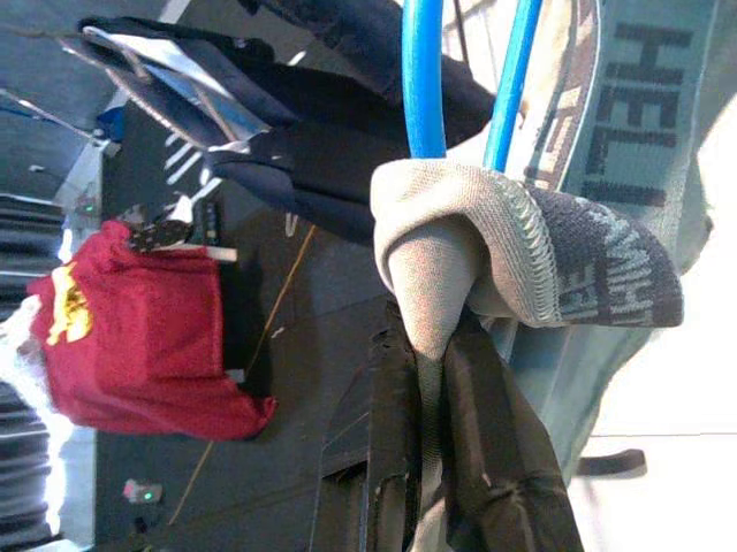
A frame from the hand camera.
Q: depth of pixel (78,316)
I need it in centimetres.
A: 126.8 centimetres
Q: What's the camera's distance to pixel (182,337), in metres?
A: 1.214 metres
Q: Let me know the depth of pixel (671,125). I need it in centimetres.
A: 12.6 centimetres
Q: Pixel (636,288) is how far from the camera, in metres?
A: 0.090 metres
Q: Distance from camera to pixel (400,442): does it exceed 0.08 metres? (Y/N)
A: N
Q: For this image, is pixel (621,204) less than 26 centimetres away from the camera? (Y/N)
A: Y
